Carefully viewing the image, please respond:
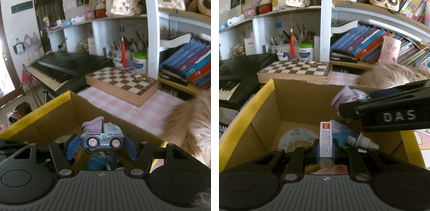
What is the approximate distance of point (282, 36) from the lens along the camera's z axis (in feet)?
2.095

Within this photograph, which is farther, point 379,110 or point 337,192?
point 379,110

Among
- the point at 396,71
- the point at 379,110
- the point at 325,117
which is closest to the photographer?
the point at 379,110

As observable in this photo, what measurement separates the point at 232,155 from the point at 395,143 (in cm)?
23.1

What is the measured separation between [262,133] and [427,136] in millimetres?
417

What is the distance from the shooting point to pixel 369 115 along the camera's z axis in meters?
0.074

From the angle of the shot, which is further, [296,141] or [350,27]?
[350,27]

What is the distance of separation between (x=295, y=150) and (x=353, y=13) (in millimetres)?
734

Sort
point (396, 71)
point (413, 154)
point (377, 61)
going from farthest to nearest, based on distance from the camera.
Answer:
point (377, 61) → point (396, 71) → point (413, 154)

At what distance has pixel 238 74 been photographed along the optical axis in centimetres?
44.5

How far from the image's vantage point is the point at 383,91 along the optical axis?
159 millimetres

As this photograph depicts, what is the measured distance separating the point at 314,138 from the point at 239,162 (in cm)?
13.5

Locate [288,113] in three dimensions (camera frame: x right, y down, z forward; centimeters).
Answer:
(-8.0, 1.8, 26.5)

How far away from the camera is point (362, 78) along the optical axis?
42.7 centimetres

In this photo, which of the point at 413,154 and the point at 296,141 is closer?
the point at 413,154

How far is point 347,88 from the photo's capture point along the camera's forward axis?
0.163 meters

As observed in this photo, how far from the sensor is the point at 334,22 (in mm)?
601

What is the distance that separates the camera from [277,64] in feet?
1.559

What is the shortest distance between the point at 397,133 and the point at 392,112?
0.126 meters

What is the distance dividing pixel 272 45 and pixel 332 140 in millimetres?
732

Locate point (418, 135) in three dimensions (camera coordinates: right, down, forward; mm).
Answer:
(259, 80, 254)

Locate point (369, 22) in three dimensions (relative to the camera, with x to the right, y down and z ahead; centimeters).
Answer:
(18.6, -35.7, 40.0)

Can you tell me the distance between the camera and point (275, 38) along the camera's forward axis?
618 mm
